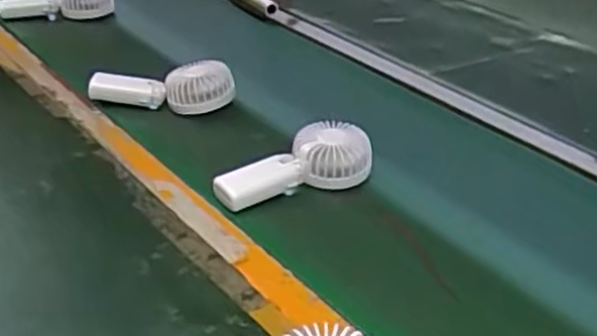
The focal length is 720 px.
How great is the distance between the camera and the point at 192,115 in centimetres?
90.5

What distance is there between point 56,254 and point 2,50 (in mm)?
472

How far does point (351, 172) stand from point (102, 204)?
26.4 centimetres

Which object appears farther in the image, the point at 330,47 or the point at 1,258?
the point at 330,47

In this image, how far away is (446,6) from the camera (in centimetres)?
134.6

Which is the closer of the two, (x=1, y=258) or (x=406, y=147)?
(x=1, y=258)

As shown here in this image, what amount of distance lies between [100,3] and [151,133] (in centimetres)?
37.8

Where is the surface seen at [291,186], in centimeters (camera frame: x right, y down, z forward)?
(-0.7, 1.9, 76.4)

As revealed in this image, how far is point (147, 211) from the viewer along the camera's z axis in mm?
711

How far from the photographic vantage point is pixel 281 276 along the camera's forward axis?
63.6 cm

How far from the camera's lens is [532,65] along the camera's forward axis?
3.730 feet

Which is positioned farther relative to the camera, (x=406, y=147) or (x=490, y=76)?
(x=490, y=76)

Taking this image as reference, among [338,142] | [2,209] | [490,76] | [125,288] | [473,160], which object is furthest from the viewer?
[490,76]

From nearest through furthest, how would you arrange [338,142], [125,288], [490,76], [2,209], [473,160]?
[125,288]
[2,209]
[338,142]
[473,160]
[490,76]

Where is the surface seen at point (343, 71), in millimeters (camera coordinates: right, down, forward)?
(70, -151, 1125)

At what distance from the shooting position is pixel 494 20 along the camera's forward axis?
1332 mm

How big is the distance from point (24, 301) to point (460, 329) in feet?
1.209

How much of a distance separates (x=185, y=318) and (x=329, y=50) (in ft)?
2.161

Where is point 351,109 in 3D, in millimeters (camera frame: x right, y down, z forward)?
(78, -86, 1061)

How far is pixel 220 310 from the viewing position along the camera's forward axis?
23.22 inches

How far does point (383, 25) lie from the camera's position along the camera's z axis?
129.0 centimetres

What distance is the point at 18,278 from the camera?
61.5 cm

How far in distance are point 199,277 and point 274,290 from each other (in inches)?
2.67
